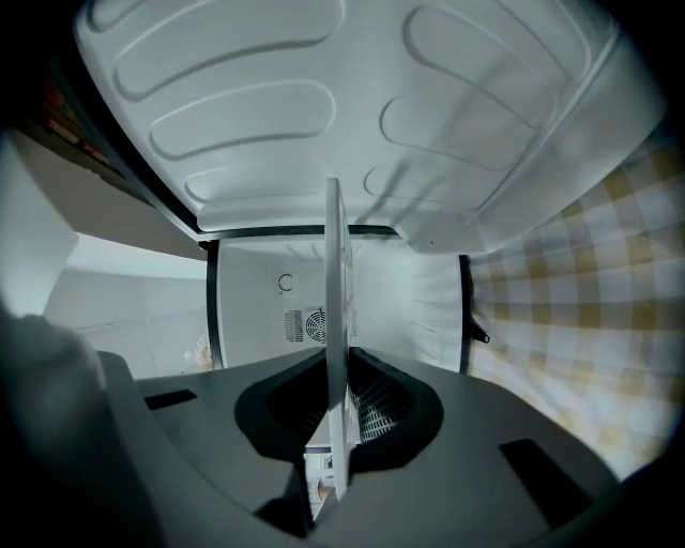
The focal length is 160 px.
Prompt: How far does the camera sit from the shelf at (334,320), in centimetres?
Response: 9.1 centimetres.

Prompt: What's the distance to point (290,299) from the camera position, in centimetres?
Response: 34.1 centimetres from the camera.

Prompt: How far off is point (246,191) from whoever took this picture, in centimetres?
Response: Looks like 13.2 centimetres.

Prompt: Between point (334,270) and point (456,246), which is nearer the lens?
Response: point (334,270)

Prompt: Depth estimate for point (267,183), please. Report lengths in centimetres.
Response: The depth is 12.9 centimetres.

